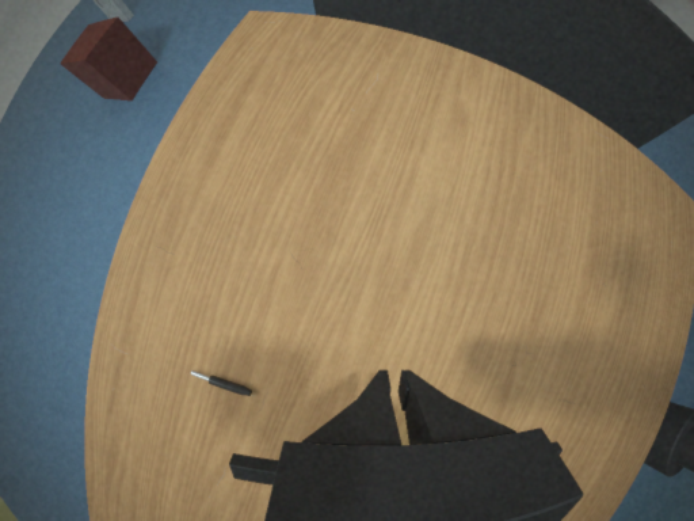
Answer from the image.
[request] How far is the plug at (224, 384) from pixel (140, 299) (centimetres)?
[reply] 10.6
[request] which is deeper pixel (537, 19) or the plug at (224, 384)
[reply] pixel (537, 19)
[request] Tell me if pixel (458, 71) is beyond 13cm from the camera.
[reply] Yes
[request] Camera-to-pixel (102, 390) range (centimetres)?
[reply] 20.8
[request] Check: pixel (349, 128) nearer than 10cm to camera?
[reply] No
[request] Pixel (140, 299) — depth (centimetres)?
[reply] 21.4
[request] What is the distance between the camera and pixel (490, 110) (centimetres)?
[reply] 21.4
